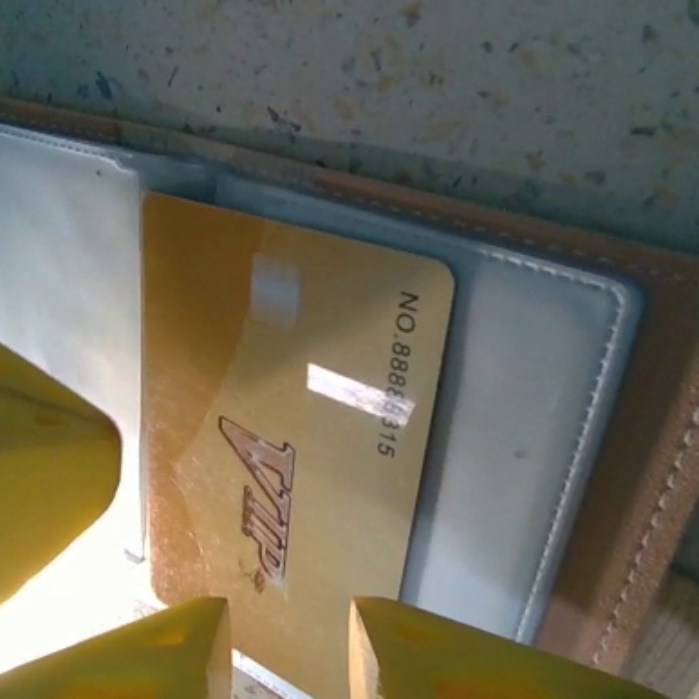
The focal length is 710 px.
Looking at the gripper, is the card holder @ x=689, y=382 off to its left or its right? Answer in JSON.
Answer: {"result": "right"}
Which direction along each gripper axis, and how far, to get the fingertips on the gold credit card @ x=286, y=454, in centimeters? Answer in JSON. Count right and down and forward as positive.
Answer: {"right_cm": 0.0, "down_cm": -1.0, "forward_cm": 2.8}
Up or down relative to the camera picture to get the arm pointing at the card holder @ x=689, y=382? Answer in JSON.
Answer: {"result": "up"}
